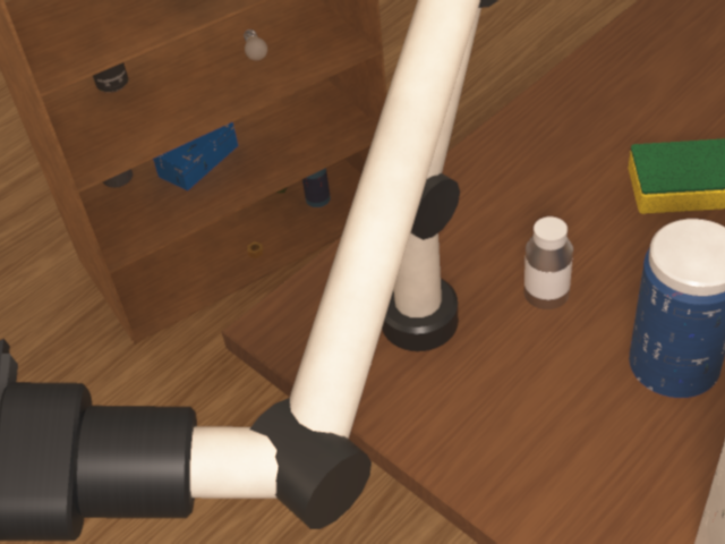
I need to know which is nearer the camera, the bottle at <548, 264> or the jar at <687, 307>.
The jar
Find the distance between the surface at <84, 532> and the bottle at <548, 264>. [inches]
About 50.2 inches
Pick the nearer of the sponge at <690, 176> and the surface at <84, 532>.
The sponge at <690, 176>
I'd like to know which is nearer the camera: the surface at <295, 71> or the surface at <117, 456>.
The surface at <117, 456>
Depth reading at the surface at <124, 232> in inches?
About 84.4 inches
Determine the distance from the jar at <687, 307> to the sponge at <690, 176>. [inches]
About 10.9 inches
Give me the range from the camera to the surface at <636, 83>. [inches]
About 48.9 inches
Please report the distance between the lens and the surface at <332, 291>. [inches]
About 27.2 inches
